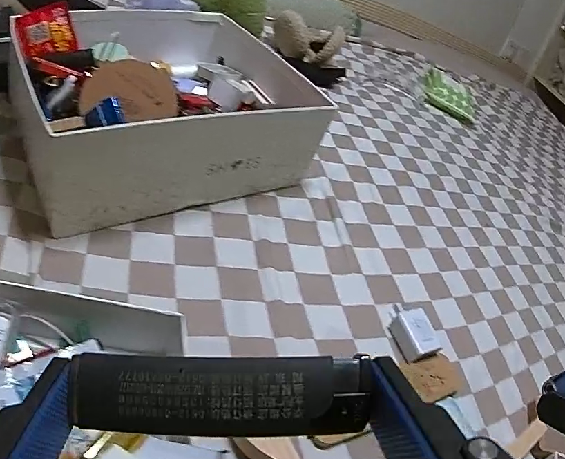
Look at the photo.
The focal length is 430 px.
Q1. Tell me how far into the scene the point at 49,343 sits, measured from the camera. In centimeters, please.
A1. Roughly 24.5 cm

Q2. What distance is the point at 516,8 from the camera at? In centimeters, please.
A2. Roughly 126.7 cm

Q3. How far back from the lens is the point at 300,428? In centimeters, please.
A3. Roughly 10.3 cm

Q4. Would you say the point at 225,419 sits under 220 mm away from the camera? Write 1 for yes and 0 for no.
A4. 1

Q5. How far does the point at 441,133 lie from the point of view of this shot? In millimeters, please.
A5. Roughly 810 mm

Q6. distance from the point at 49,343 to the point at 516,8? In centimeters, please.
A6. Roughly 173.1 cm

